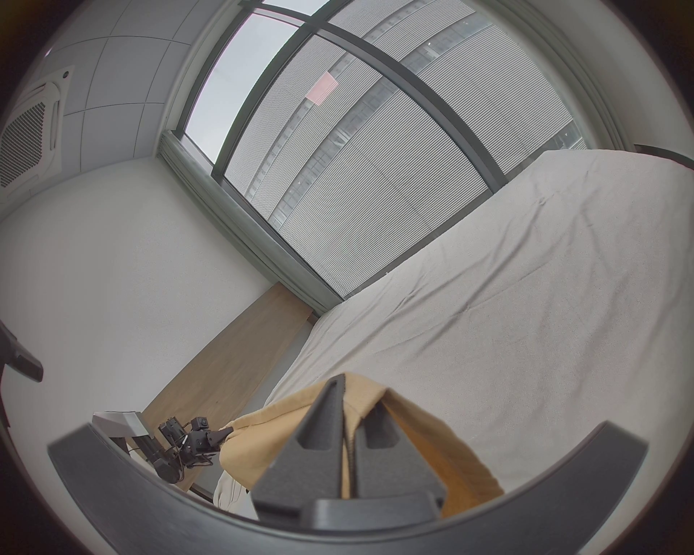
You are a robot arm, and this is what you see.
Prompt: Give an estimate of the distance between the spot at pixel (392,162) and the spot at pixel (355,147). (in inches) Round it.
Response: 10 inches

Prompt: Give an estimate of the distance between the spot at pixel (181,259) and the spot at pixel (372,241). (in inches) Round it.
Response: 54 inches

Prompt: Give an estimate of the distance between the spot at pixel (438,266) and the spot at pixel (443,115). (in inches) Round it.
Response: 32 inches

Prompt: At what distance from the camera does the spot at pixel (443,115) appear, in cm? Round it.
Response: 71 centimetres

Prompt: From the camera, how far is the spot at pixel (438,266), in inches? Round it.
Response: 28 inches

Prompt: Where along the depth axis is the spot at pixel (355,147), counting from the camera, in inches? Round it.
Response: 40 inches

